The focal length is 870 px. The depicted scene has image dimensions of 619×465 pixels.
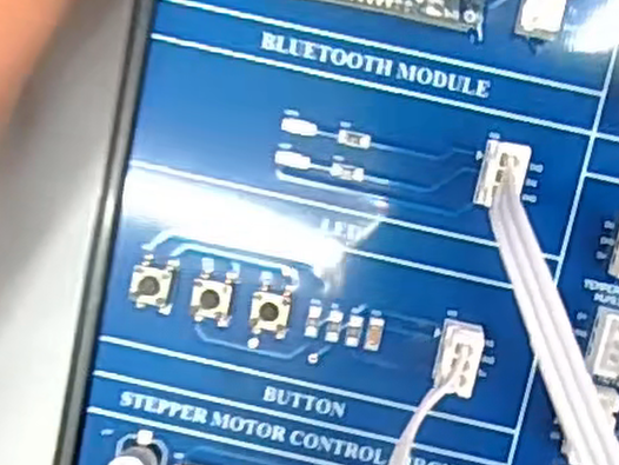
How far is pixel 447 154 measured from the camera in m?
0.147

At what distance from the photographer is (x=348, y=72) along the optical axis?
0.485ft

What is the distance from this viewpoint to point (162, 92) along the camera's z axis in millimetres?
152

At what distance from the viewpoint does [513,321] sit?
146mm

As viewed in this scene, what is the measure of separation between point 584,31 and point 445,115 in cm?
2.6

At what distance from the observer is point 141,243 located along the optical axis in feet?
0.505

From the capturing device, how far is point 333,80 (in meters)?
0.148

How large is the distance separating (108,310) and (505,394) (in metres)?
0.071

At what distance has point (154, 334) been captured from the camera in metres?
0.154

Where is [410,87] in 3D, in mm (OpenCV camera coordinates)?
(17, -24, 146)

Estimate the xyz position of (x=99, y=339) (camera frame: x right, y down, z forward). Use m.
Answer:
(-0.037, 0.019, 0.156)

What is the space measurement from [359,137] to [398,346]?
36 millimetres

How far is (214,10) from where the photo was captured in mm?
150

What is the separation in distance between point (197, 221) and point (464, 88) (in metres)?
0.050

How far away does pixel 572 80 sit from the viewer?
14.2 centimetres

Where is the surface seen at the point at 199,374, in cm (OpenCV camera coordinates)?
(-1.9, 2.5, 15.4)

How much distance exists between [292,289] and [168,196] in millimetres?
26

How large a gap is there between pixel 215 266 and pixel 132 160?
22 millimetres
